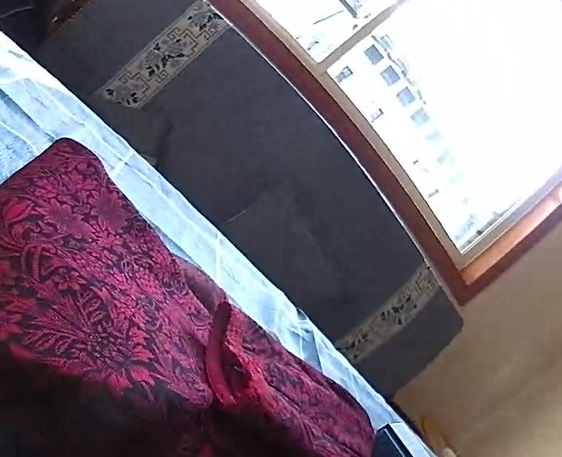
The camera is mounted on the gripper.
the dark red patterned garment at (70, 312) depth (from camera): 110 millimeters
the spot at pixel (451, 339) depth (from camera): 1555 millimeters
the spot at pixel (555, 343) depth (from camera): 1894 millimeters
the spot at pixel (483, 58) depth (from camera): 1606 millimeters
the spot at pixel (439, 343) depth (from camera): 1543 millimeters
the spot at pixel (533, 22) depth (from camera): 1555 millimeters
